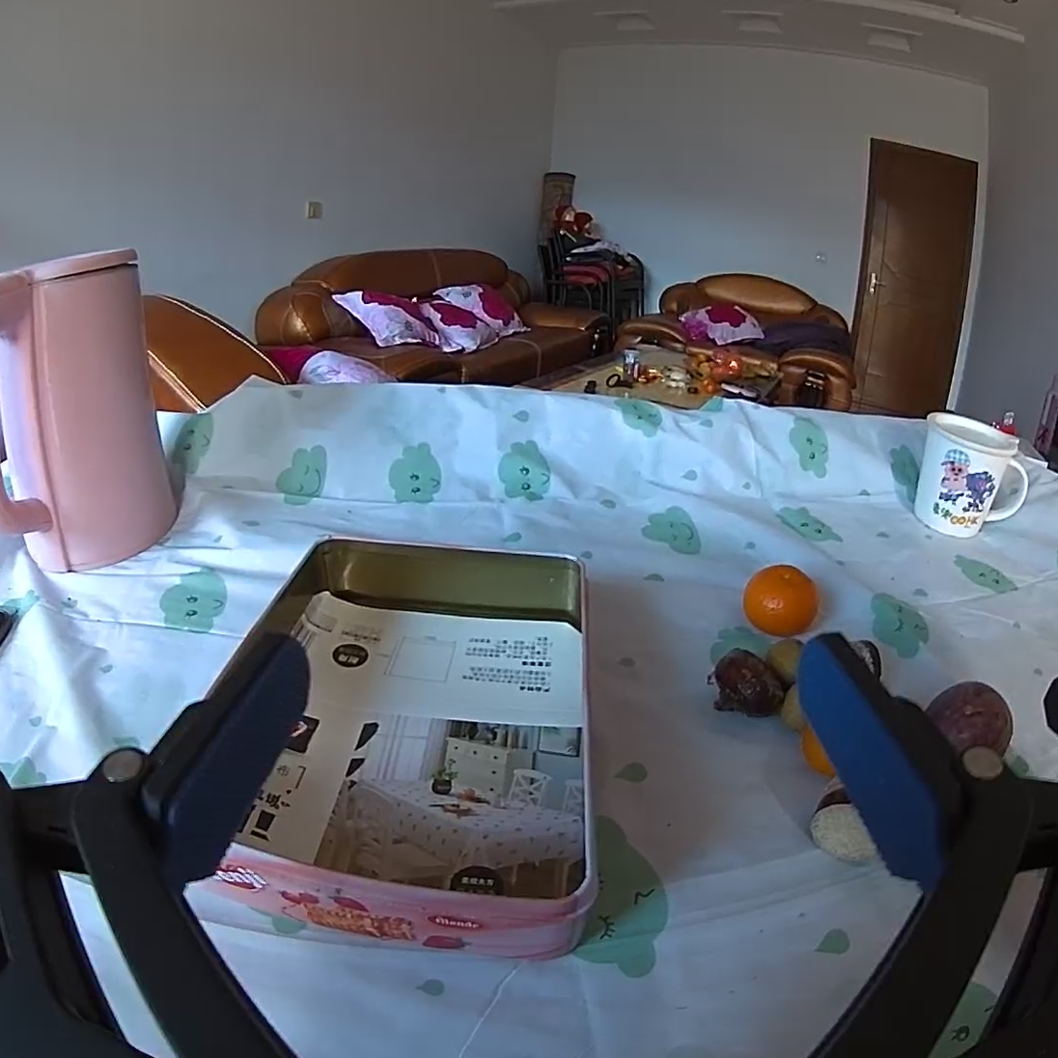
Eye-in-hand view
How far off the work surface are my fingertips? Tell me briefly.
The tips are 12.7 centimetres up.
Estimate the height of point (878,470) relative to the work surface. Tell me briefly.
It's 2.0 centimetres up.
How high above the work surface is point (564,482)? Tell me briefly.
Its height is 0.0 centimetres.
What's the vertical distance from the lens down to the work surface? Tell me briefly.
It's 21.1 centimetres up.
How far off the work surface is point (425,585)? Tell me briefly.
It's 1.5 centimetres up.
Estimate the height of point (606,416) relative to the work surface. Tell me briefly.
Its height is 4.8 centimetres.
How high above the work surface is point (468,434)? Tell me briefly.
Its height is 3.1 centimetres.
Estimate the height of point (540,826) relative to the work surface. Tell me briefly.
Its height is 0.0 centimetres.
